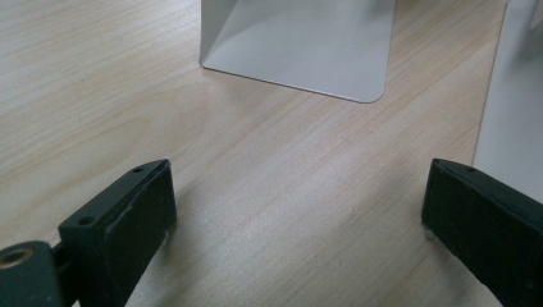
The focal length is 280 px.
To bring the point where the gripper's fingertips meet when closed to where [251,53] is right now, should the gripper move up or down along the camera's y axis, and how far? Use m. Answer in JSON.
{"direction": "up", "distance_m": 0.057}

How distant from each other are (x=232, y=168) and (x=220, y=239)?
28 millimetres

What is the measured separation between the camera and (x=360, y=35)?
0.14 meters

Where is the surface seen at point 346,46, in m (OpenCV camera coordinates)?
(0.038, -0.054, 0.140)

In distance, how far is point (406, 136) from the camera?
0.12m

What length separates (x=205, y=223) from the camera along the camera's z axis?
99 millimetres

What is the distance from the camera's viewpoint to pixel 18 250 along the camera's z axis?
5.3 cm

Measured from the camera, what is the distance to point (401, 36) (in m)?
0.14

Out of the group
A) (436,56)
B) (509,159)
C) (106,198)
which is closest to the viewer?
(106,198)

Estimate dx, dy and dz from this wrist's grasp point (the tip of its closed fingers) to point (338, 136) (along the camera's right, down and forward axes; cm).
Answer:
(1.8, -1.5, 0.3)

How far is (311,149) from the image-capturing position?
11.3 centimetres

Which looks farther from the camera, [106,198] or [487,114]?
[487,114]

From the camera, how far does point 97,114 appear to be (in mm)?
120

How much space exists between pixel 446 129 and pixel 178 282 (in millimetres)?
121

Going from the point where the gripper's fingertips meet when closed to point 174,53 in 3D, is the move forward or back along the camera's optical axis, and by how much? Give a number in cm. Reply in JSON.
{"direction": "forward", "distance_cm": 2.4}

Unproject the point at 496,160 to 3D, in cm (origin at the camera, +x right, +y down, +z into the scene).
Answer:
(9.1, 0.3, 11.1)

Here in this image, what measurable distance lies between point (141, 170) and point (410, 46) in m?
0.14

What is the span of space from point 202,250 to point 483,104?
13.5 centimetres

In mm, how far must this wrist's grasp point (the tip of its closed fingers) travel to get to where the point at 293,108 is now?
29

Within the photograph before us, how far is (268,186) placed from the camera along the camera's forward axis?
0.11 meters

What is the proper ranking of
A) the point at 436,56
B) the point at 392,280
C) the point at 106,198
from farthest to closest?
the point at 436,56 → the point at 392,280 → the point at 106,198

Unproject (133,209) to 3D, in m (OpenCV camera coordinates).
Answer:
(-0.032, 0.013, 0.065)

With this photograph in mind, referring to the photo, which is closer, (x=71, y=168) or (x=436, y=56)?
(x=71, y=168)

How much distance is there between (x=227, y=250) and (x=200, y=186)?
1.03 inches

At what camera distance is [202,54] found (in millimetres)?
136

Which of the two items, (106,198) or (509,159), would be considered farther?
(509,159)

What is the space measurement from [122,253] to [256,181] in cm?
5.5
